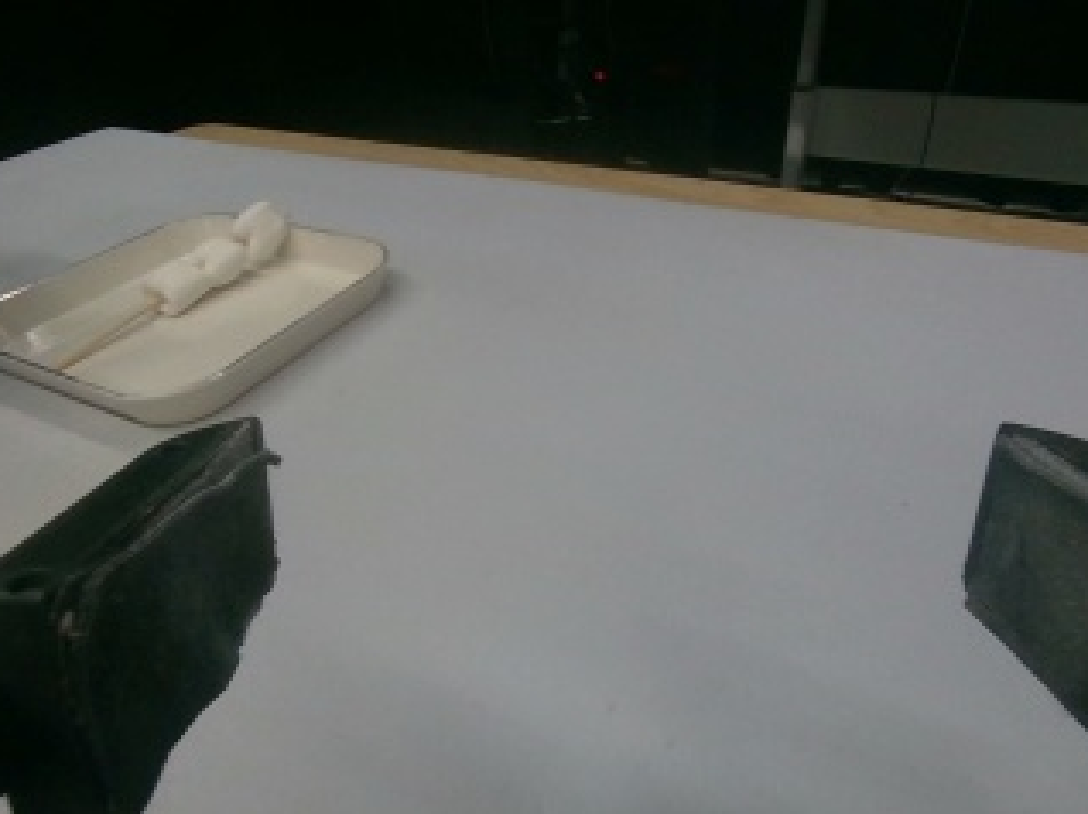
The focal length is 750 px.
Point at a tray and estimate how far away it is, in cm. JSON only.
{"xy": [313, 316], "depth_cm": 31.6}
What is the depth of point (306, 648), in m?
0.201
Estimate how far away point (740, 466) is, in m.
0.252
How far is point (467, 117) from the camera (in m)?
1.663
